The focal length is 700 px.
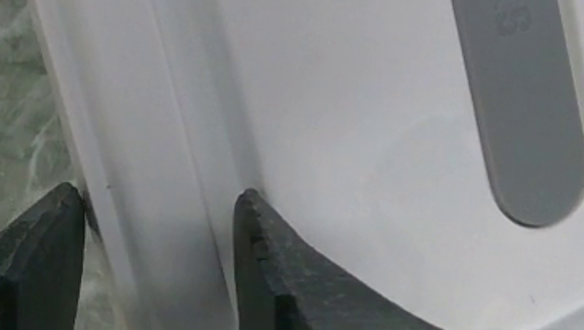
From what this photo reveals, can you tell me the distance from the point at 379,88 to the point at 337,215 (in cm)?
2.9

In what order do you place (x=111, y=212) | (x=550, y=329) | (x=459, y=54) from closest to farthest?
1. (x=111, y=212)
2. (x=459, y=54)
3. (x=550, y=329)

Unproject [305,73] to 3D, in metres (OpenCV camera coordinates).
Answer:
(0.002, -0.019, 0.148)

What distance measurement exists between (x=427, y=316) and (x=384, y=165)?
3.7cm

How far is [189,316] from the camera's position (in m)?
0.14

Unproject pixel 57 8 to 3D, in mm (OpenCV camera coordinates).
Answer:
(-44, -29, 126)

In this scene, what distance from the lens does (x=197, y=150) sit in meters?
0.14

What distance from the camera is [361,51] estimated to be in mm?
155

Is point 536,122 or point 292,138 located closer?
point 292,138

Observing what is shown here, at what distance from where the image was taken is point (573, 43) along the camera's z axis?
18.5 centimetres

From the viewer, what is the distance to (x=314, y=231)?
6.01 inches

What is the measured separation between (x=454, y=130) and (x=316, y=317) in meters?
0.10

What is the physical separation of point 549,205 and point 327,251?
0.06m

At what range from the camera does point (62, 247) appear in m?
0.12

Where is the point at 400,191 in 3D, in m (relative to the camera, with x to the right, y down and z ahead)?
(0.024, 0.006, 0.162)

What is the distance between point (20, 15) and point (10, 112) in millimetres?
39

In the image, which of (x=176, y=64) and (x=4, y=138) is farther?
(x=4, y=138)

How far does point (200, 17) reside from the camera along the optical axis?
136 millimetres

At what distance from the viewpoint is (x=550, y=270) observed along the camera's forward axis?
18.6cm

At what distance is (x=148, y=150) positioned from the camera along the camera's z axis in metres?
0.13

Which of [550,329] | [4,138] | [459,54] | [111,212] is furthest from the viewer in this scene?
[4,138]

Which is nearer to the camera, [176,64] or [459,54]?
[176,64]
